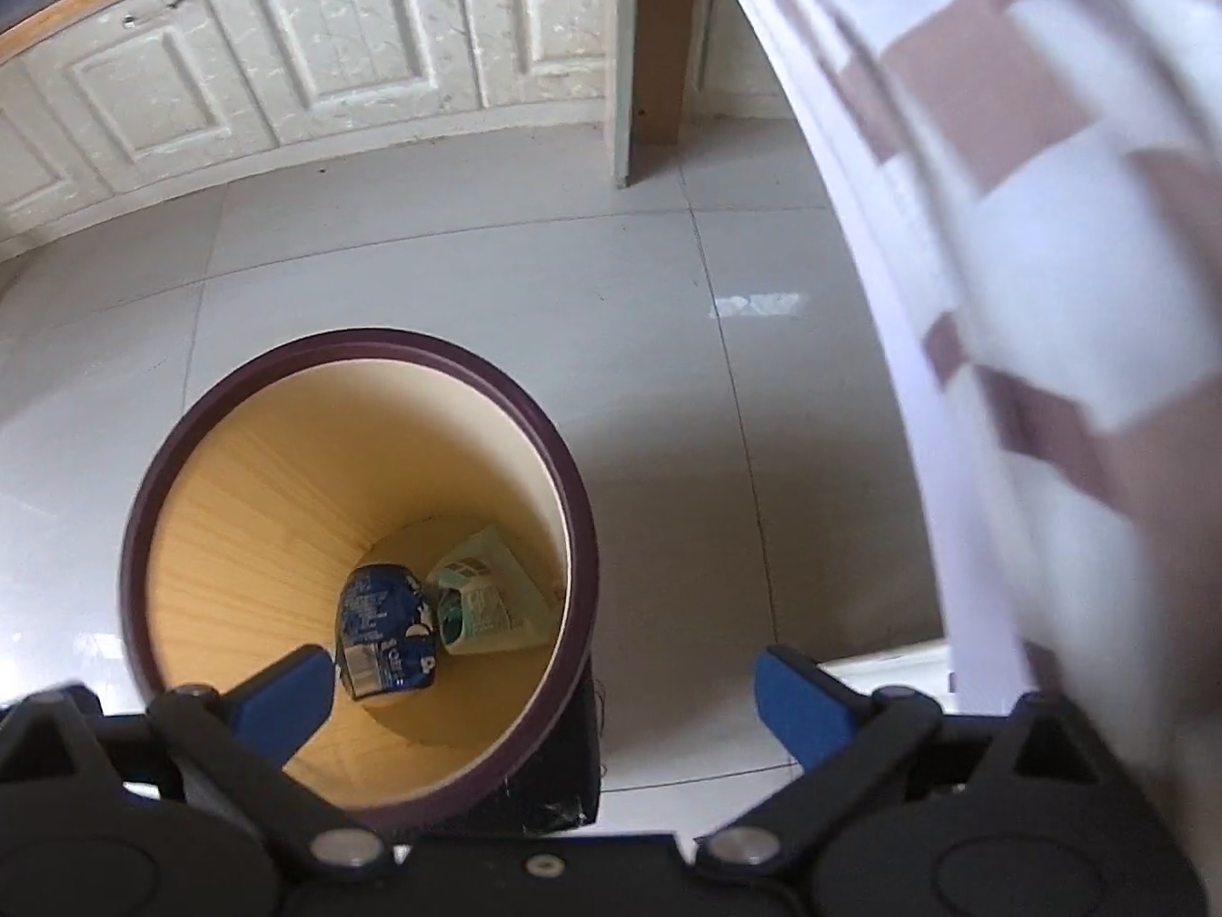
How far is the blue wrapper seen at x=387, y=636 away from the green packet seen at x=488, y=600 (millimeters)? 83mm.
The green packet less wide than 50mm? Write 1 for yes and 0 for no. 0
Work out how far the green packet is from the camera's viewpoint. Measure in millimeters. 493mm.
